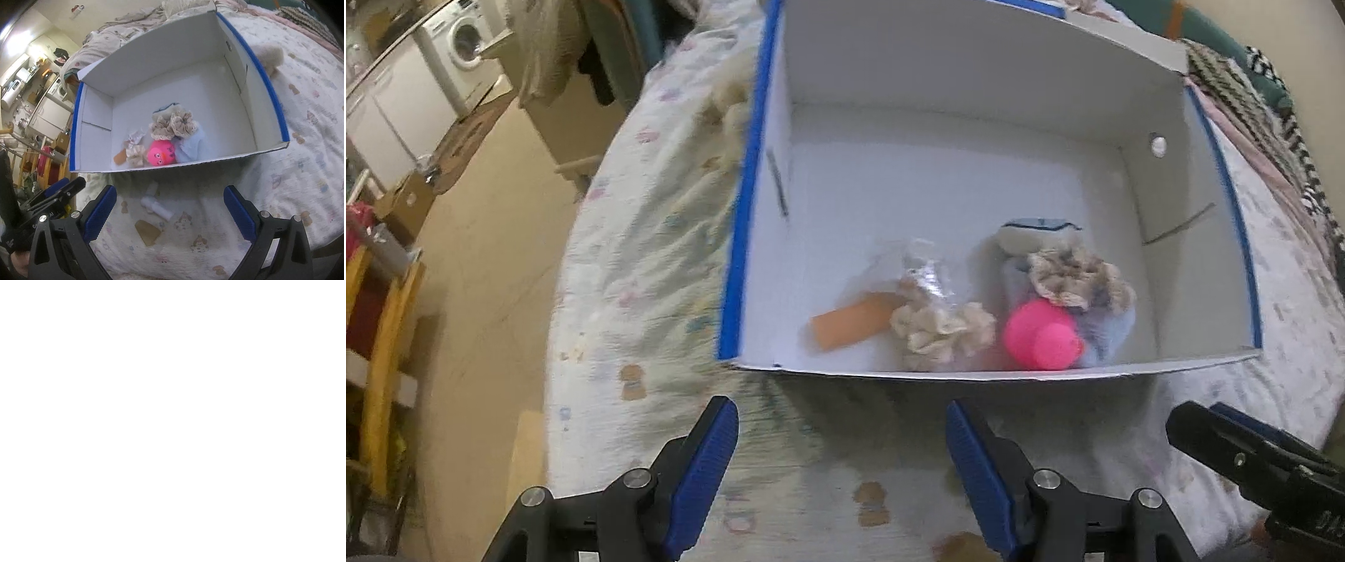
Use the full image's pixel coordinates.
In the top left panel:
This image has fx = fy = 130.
In this image, which is closer: the pink toy seen at column 161, row 156 or the spot at pixel column 194, row 52?
1. the spot at pixel column 194, row 52
2. the pink toy seen at column 161, row 156
2
In this image, which is closer: the spot at pixel column 144, row 177 or the spot at pixel column 160, row 161?
1. the spot at pixel column 160, row 161
2. the spot at pixel column 144, row 177
1
In this image, which is closer: the white tube seen at column 157, row 208 or the spot at pixel column 86, row 212?
1. the spot at pixel column 86, row 212
2. the white tube seen at column 157, row 208
1
In this image, which is closer: the spot at pixel column 205, row 237 or the spot at pixel column 184, row 217?
1. the spot at pixel column 205, row 237
2. the spot at pixel column 184, row 217
1
Please give distance of the pink toy seen at column 161, row 156 from the white tube seen at column 157, row 208.
1. 13 inches
2. 3 inches
3. 7 inches
2
distance from camera to the spot at pixel column 279, row 200?
1. 6 inches
2. 3 inches
1
Please compute the straight-line distance between the spot at pixel column 160, row 161 and the spot at pixel column 144, row 177.
1. 10 inches
2. 3 inches
3. 6 inches
2
